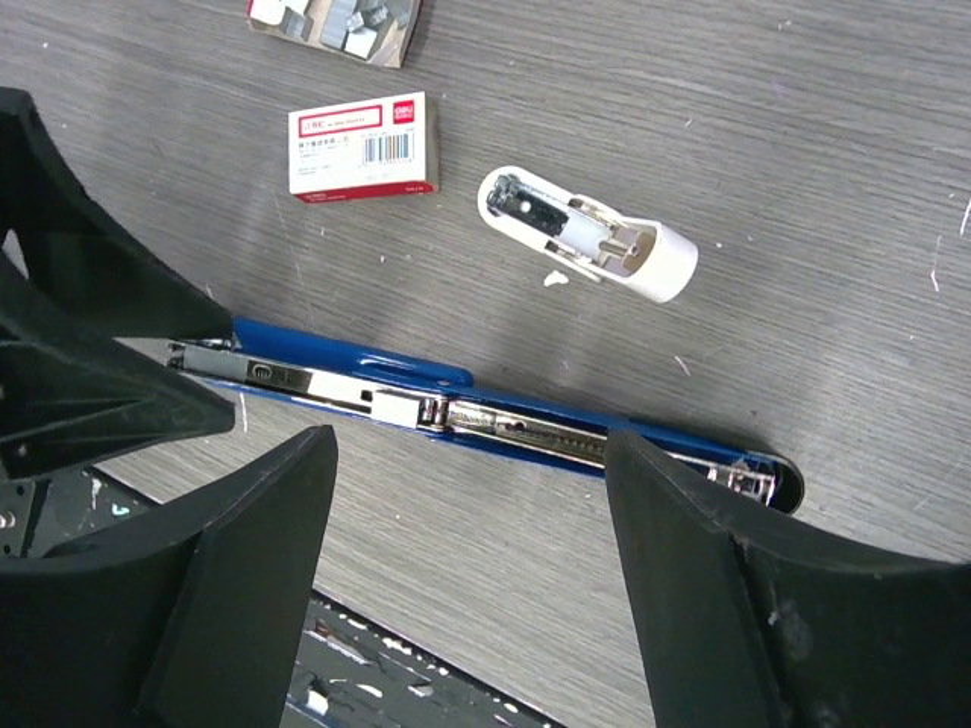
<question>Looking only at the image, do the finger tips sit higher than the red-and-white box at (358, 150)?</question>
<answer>No.</answer>
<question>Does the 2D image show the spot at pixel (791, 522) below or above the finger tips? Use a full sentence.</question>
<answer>In the 2D image, the spot at pixel (791, 522) is below the finger tips.</answer>
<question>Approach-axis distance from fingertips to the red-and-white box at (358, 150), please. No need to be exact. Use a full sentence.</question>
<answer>Ignoring sideways offset, the red-and-white box at (358, 150) is ahead of the fingertips along the tool axis by 6 inches.</answer>
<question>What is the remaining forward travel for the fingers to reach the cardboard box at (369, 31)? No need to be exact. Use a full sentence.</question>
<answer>Looking down the gripper's axis, the fingertips are behind the cardboard box at (369, 31) by 8 inches.</answer>
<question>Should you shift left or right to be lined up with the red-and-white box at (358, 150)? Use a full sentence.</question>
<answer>With respect to the fingers, the red-and-white box at (358, 150) is located on the left.</answer>
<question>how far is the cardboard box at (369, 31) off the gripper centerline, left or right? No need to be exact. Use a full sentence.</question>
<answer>To line the gripper up with the cardboard box at (369, 31), it needs to move 2 inches to the left.</answer>
